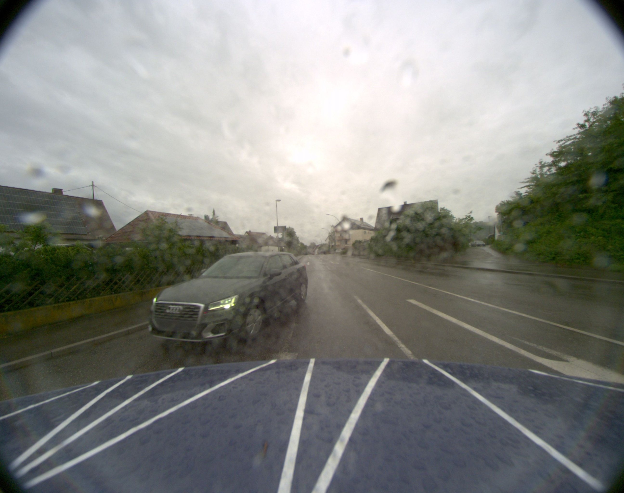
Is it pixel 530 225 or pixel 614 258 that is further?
pixel 530 225

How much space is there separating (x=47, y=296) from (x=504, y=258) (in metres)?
23.9

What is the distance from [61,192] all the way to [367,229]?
65.3 metres

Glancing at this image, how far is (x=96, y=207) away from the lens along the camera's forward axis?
24.7 metres

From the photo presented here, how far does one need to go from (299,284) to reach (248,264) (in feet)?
5.16

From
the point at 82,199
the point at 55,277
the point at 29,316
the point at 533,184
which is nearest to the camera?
the point at 29,316

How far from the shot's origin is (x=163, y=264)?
734 centimetres

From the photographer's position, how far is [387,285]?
923 centimetres

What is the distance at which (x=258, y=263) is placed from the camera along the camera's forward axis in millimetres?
4821

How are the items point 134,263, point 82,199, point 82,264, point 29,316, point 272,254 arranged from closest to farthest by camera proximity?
point 29,316 < point 82,264 < point 134,263 < point 82,199 < point 272,254

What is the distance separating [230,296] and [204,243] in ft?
51.2

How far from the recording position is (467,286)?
854 cm

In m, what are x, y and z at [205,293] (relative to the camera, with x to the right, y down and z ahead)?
(-1.91, 0.78, 3.87)

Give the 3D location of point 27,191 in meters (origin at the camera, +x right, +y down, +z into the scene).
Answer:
(-26.85, -5.35, 20.59)

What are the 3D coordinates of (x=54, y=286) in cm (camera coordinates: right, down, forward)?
(-617, 89, 522)

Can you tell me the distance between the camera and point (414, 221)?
68.1 feet

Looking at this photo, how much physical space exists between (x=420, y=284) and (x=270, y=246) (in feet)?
98.9

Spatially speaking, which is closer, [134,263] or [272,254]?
[134,263]

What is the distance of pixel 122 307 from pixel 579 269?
1860 centimetres

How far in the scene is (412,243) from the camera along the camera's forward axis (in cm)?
2211

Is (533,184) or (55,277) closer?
(55,277)

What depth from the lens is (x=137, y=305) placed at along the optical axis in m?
6.49

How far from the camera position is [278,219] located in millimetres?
28258
